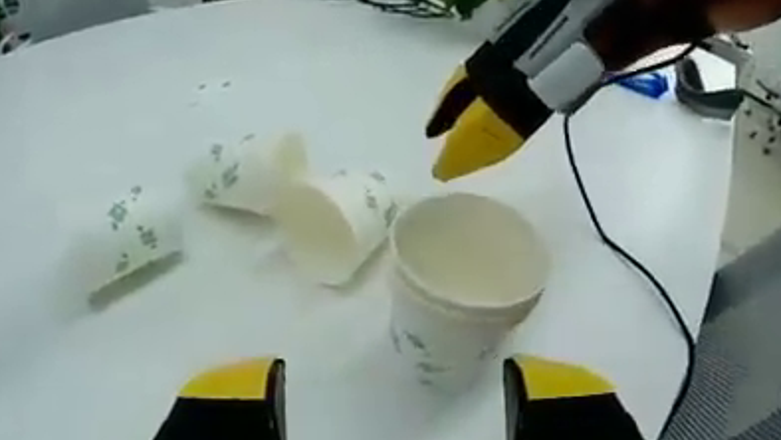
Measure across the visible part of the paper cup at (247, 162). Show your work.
Physical span ≈ 5.5 cm
Endpoints: (246, 137), (249, 211)
Apparent span = √((249 - 246)² + (211 - 137)²) = 74 px
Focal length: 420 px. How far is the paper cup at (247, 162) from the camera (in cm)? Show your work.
Depth = focal length · physical span / apparent span = 420 · 5.5 / 74 = 31.2 cm
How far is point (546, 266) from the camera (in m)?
0.17
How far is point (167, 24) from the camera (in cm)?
80.7
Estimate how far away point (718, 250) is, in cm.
33.9
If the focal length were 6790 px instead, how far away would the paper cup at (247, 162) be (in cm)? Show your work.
Depth = focal length · physical span / apparent span = 6790 · 5.5 / 74 = 504.7 cm
